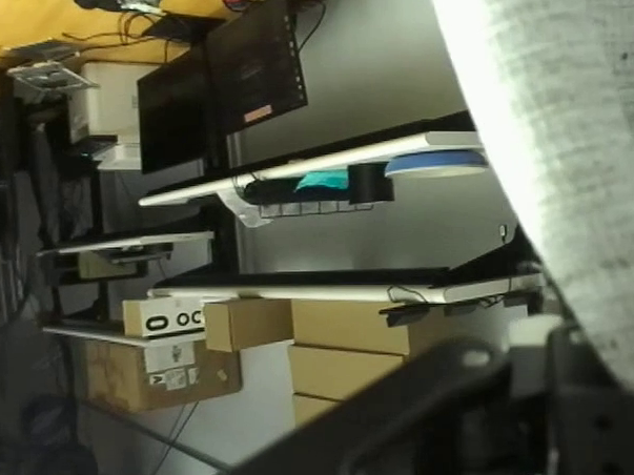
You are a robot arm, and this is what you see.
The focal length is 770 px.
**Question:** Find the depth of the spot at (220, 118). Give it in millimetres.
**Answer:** about 2675 millimetres

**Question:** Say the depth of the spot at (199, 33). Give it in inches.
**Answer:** about 118.6 inches

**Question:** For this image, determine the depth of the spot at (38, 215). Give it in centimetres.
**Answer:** about 450.8 centimetres

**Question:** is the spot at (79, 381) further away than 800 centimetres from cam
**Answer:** no

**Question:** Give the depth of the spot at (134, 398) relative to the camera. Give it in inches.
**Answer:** about 139.9 inches

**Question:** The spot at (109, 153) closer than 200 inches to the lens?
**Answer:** yes

